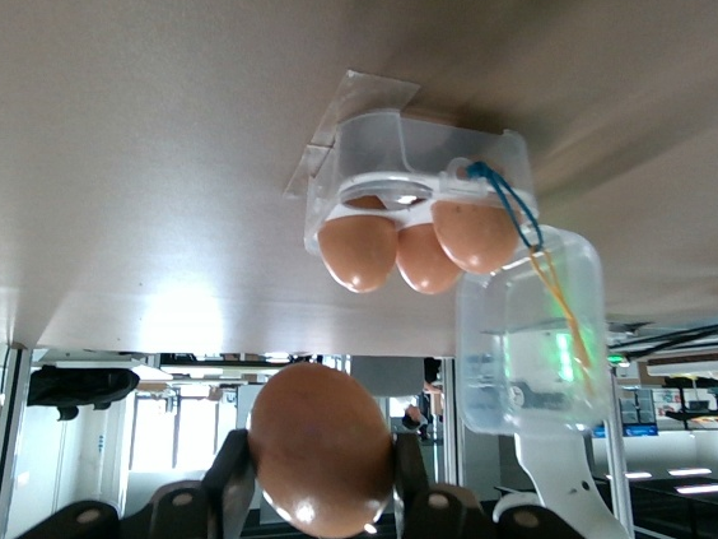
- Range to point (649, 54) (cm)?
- Maybe 17 cm.
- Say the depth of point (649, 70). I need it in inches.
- 7 in.
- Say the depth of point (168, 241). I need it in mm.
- Maybe 374 mm.
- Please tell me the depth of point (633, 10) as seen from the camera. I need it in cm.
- Looks like 15 cm.
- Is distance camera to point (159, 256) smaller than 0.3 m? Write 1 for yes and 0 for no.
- 0
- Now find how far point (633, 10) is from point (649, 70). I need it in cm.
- They're about 4 cm apart.
